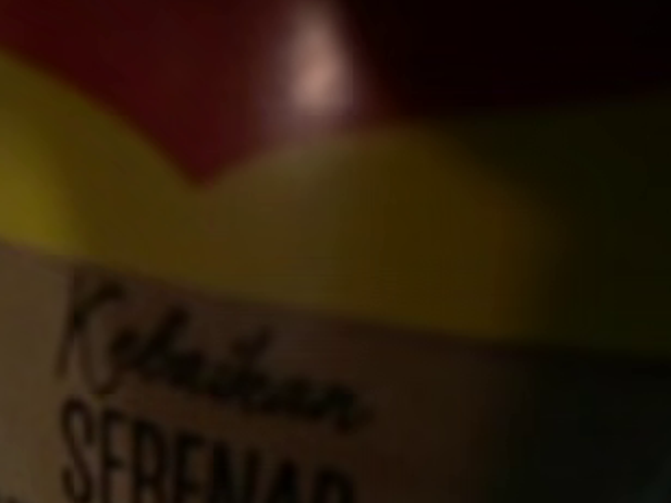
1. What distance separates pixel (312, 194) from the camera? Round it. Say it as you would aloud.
Five centimetres
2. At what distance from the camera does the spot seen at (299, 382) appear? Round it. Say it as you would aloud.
Five centimetres
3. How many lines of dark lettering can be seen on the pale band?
Two lines.
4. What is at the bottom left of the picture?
It is a pale band of packaging with dark printed lettering.
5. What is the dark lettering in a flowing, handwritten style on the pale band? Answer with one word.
Text
